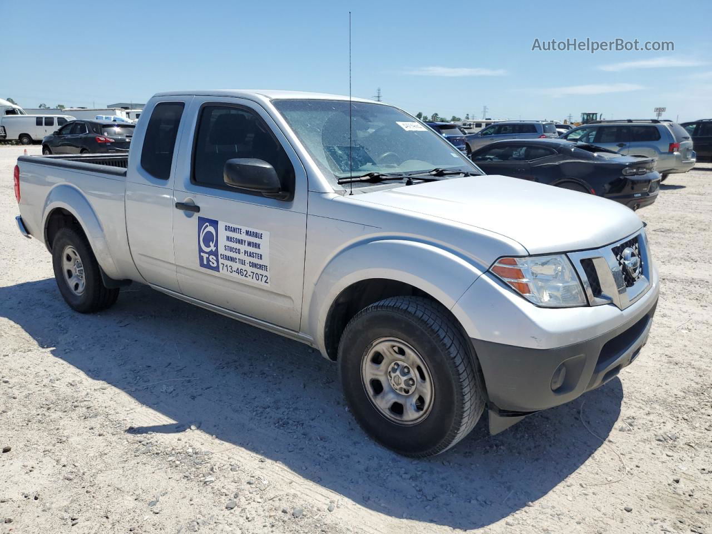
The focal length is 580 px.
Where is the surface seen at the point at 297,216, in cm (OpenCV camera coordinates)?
(-34, -30, 339)

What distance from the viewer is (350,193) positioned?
132 inches

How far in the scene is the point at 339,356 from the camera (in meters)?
3.32

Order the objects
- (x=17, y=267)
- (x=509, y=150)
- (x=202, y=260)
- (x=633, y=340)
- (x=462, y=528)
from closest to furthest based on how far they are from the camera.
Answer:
(x=462, y=528) → (x=633, y=340) → (x=202, y=260) → (x=17, y=267) → (x=509, y=150)

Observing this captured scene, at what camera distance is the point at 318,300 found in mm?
3367

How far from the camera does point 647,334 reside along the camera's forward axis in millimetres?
3336

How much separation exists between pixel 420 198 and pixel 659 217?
931cm

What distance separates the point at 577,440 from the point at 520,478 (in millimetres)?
548

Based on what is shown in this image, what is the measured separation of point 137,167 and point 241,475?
257 centimetres

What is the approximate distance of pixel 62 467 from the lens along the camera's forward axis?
3.05 metres

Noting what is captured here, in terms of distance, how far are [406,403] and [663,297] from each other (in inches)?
155

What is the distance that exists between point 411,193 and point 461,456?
1.52 meters

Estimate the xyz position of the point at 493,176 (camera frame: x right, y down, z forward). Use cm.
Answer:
(100, -66, 418)

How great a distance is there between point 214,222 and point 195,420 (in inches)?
49.9

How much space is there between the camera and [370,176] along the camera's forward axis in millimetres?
3518

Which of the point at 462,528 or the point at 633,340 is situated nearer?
the point at 462,528

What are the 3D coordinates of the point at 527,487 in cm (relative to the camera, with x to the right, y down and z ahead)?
(88, 113, 293)

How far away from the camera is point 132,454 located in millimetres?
3156

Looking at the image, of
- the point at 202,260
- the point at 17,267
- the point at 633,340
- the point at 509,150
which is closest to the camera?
the point at 633,340

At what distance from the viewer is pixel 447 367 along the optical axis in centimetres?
282

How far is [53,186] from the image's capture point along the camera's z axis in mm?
5195

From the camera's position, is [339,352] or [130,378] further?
[130,378]

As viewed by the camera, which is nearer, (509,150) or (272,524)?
(272,524)
